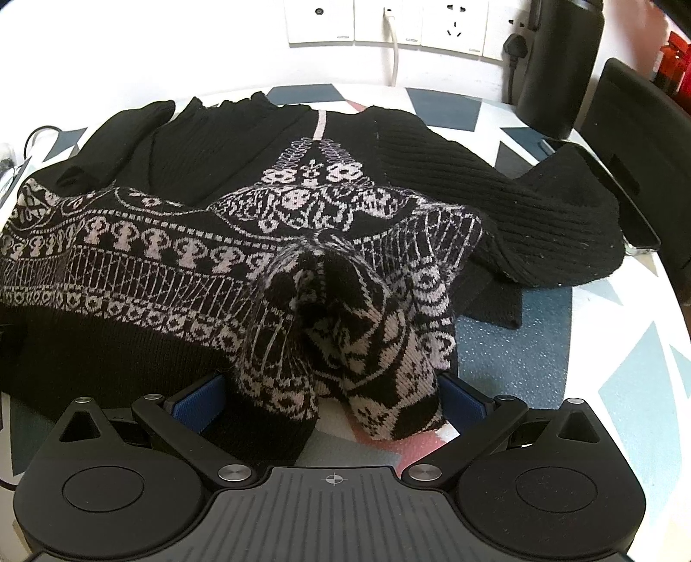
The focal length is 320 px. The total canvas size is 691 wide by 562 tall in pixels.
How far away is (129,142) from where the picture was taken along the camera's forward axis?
0.898 ft

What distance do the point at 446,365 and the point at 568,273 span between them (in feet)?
0.394

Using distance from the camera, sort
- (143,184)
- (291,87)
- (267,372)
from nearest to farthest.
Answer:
(267,372) < (143,184) < (291,87)

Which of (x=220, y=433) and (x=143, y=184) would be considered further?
(x=143, y=184)

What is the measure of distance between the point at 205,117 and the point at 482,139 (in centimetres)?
29.7

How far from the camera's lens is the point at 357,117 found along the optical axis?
0.855 ft

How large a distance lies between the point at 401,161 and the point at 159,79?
1.246 feet

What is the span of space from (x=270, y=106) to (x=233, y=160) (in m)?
0.103

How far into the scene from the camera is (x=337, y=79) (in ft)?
1.150

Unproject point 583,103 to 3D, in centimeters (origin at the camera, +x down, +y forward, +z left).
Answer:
(-28.8, 29.8, -35.5)

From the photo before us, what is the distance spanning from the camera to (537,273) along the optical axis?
0.169m

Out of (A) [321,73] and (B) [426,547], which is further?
(A) [321,73]

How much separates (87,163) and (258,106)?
0.663 feet

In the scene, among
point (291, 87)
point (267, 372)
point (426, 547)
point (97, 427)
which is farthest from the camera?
point (291, 87)

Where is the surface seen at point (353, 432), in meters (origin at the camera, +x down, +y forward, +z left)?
(0.060, 0.145, -0.007)

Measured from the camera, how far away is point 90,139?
276 mm

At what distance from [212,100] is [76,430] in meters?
0.426

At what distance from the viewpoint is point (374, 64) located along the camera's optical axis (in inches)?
12.98

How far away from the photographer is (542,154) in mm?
274

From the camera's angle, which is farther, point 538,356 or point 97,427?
point 538,356

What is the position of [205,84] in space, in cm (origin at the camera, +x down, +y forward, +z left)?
(-30.0, 34.3, 18.1)

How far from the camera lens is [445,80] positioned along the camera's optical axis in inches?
13.33

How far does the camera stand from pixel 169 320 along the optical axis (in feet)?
0.490
